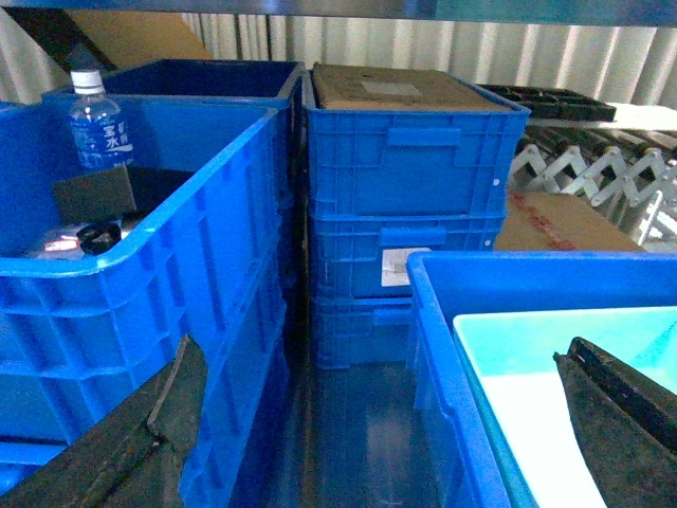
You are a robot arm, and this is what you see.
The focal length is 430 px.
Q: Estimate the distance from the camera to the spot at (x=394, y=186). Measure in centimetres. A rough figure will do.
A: 64 centimetres
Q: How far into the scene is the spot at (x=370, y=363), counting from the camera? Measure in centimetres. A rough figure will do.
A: 82 centimetres
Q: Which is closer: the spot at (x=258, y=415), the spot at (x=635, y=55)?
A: the spot at (x=258, y=415)
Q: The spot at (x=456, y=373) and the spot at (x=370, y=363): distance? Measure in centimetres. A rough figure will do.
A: 49 centimetres
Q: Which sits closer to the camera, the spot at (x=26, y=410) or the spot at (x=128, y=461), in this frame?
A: the spot at (x=128, y=461)
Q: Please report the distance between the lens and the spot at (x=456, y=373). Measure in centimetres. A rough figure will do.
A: 35 centimetres
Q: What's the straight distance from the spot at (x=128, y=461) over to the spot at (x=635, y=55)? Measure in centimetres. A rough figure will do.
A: 200 centimetres
